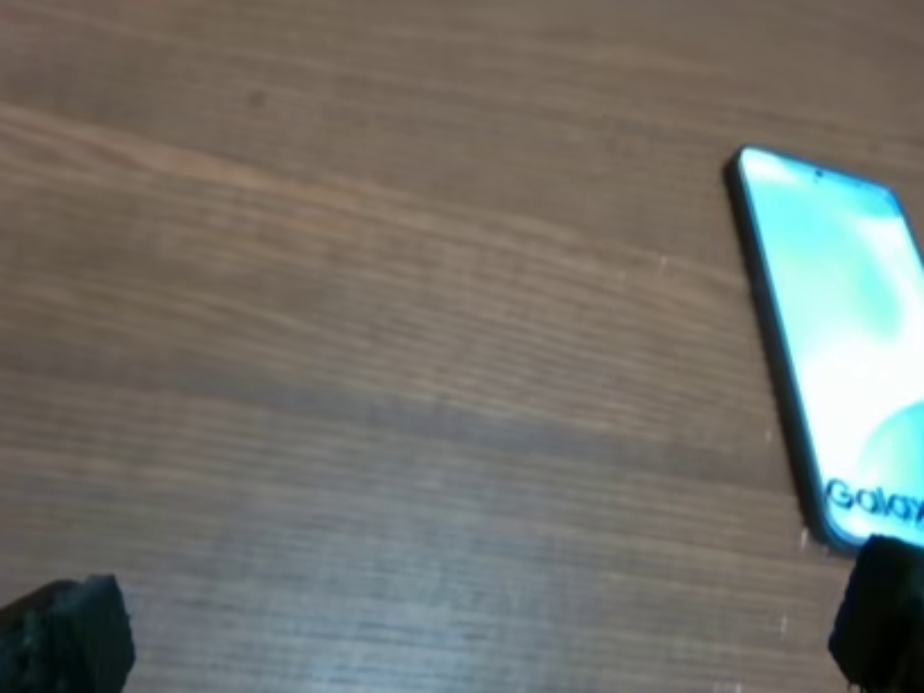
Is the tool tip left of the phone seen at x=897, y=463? Yes
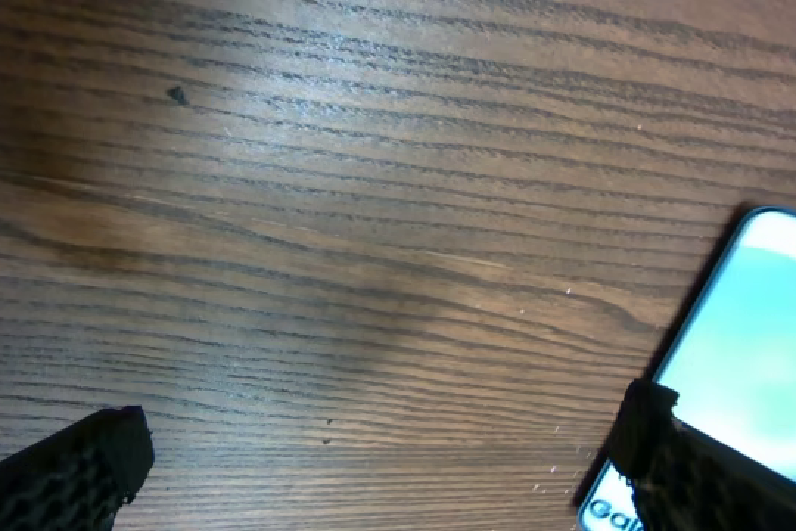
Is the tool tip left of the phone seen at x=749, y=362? Yes
